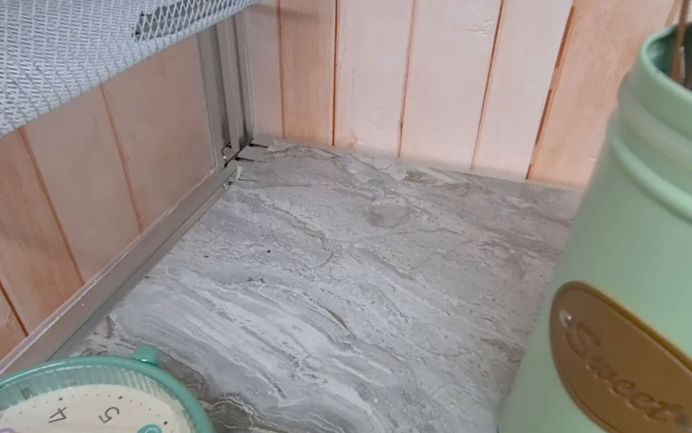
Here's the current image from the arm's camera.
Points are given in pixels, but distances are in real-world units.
[INFO] direct distance the spot at [329, 69]–the spot at [22, 313]: 0.304 m.
[INFO] the spot at [207, 152] to the spot at [440, 149] straight line: 0.219 m.
[INFO] distance from the spot at [407, 82] to the spot at [530, 31]: 0.099 m.
[INFO] distance from camera to the spot at [530, 31]: 0.384 m.
[INFO] nearest pick (the spot at [207, 152], the spot at [22, 313]): The spot at [22, 313].
[INFO] depth order the spot at [329, 69] vs the spot at [556, 413] - farther: The spot at [329, 69].
[INFO] the spot at [407, 82] observed depth: 0.431 m.
[INFO] viewer distance to the spot at [440, 149]: 0.445 m.
